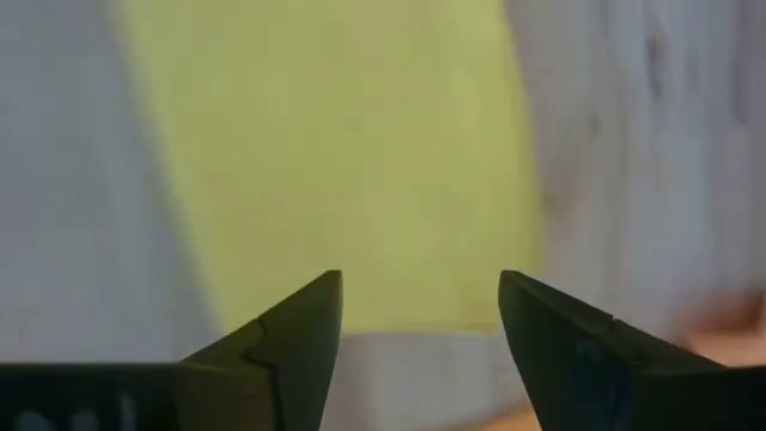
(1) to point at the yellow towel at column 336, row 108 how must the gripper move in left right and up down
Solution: left: 36 mm / up: 38 mm
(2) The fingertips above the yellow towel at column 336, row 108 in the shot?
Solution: no
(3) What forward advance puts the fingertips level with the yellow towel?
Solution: 115 mm
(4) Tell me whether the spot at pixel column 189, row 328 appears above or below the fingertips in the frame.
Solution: below
